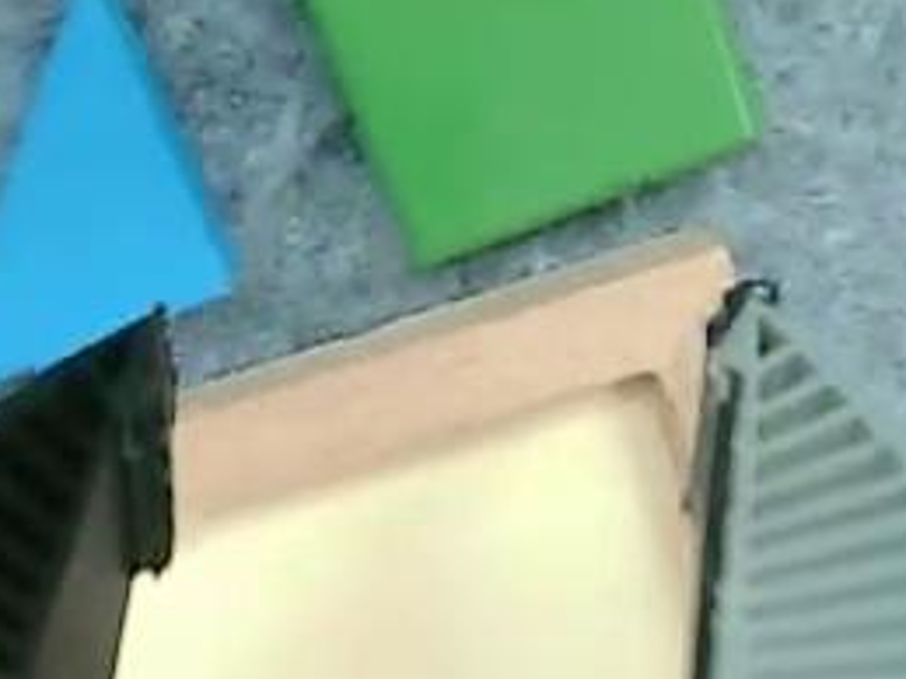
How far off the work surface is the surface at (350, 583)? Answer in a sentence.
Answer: It's 0.0 inches up.
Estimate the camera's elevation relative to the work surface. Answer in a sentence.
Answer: The camera is at 6.0 inches.
